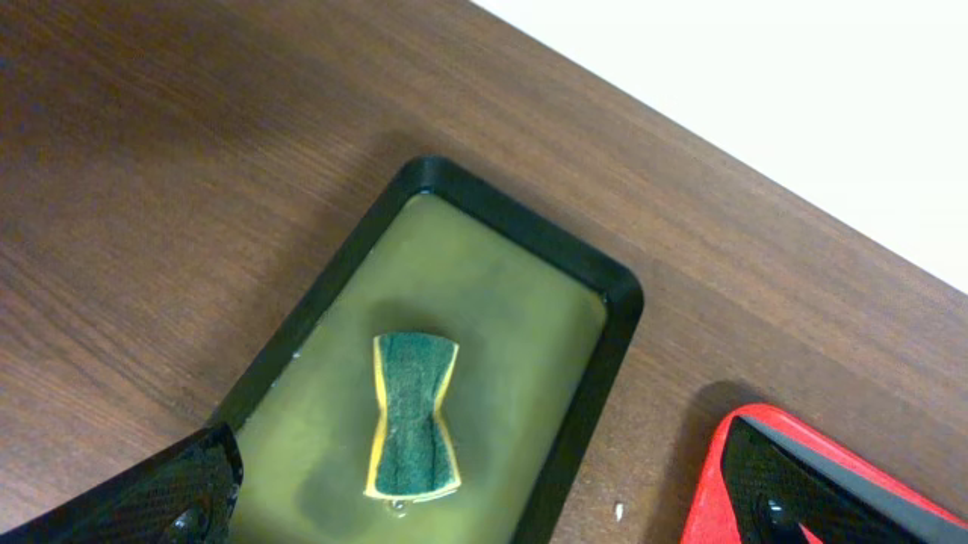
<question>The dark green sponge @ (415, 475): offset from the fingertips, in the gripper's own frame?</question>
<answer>Left by 3.8 cm, down by 14.9 cm, forward by 12.5 cm.</answer>
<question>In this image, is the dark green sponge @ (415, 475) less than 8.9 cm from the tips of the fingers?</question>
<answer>Nope.</answer>
